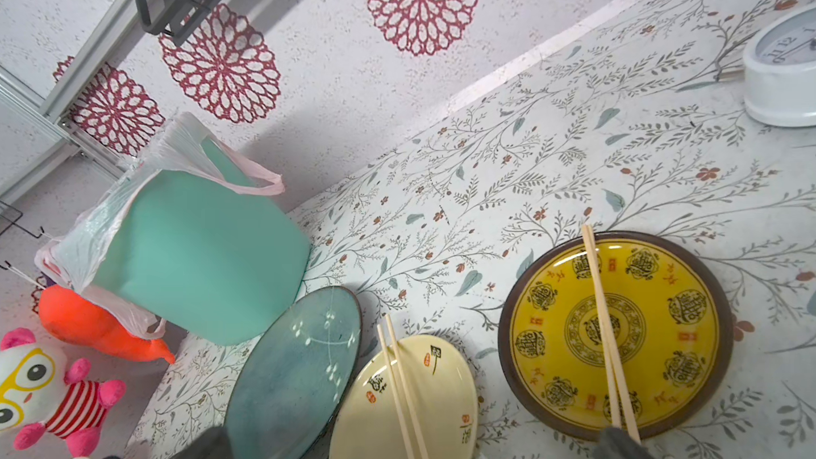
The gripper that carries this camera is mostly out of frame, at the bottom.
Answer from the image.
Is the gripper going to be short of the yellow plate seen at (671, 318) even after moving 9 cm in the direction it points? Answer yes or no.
Yes.
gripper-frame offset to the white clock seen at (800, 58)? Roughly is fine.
29 cm to the right / 7 cm up / 25 cm forward.
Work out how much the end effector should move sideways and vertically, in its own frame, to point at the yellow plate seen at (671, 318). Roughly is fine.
17 cm to the right / 7 cm down.
